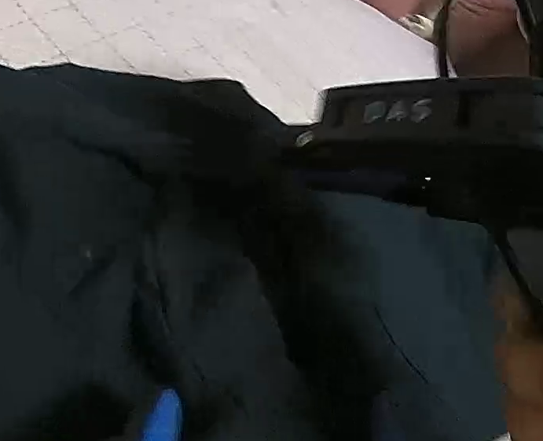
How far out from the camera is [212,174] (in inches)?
8.57

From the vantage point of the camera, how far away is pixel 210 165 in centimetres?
21.8

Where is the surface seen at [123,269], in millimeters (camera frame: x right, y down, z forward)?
(-56, 18, 176)

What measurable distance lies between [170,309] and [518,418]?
0.450ft

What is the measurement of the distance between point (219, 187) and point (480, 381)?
207 millimetres

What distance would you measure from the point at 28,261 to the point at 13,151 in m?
0.045

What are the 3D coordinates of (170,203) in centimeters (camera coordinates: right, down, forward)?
(-4.3, -0.8, 20.3)

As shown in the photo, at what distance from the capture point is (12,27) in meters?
0.226

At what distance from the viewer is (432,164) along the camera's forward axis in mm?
141

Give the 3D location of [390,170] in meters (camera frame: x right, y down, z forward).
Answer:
(0.038, -0.017, 0.154)

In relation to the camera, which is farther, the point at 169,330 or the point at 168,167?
the point at 168,167

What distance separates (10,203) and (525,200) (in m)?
0.176

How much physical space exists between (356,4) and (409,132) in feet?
1.723

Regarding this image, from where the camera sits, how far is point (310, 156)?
0.171 meters

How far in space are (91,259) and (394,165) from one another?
0.368ft

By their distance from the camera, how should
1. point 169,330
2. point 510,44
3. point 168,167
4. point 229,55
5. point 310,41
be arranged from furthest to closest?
point 510,44 > point 310,41 > point 229,55 > point 168,167 > point 169,330

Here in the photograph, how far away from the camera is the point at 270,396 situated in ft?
0.591

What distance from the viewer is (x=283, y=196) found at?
0.750 feet

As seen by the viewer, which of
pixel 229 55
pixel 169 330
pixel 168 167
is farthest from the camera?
pixel 229 55

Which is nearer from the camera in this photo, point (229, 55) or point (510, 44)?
point (229, 55)

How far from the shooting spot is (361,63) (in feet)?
1.538

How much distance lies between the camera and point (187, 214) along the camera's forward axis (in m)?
0.204
